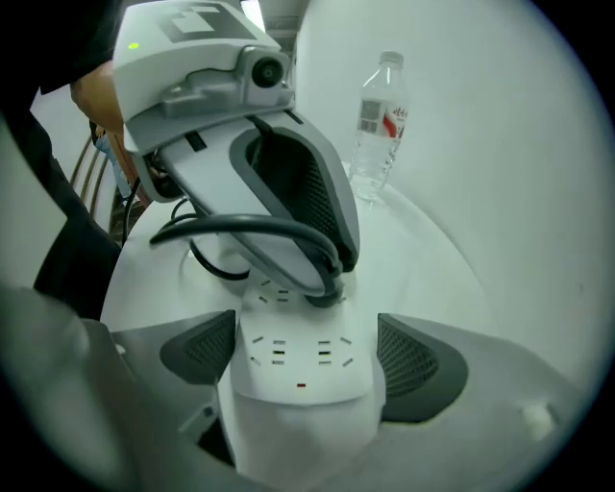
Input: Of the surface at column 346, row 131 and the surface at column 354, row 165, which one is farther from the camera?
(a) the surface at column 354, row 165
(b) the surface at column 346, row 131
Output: b
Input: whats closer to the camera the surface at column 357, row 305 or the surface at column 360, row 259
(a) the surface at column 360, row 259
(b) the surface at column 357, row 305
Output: b
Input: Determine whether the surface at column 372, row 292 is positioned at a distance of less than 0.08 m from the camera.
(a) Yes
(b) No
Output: b
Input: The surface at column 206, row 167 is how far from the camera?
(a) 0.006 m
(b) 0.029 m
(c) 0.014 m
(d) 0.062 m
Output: d
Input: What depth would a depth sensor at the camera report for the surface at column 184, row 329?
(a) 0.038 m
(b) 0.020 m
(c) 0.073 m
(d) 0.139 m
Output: a
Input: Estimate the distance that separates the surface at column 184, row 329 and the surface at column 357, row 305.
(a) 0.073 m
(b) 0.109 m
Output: b
